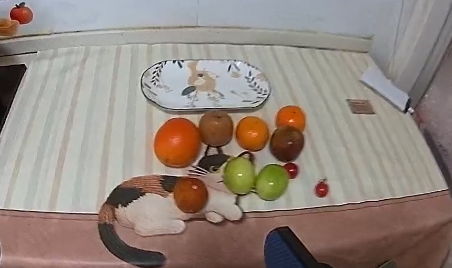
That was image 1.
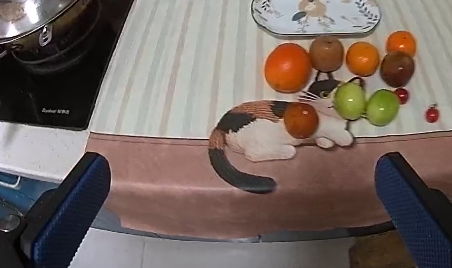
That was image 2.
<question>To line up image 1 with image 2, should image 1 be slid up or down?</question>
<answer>up</answer>
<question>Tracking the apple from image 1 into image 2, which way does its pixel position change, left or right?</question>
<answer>right</answer>
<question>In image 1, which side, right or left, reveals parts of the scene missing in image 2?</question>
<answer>right</answer>
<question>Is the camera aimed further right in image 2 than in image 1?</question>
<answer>no</answer>
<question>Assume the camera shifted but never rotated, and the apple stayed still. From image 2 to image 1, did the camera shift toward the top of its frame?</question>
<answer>yes</answer>
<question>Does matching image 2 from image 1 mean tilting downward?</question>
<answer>yes</answer>
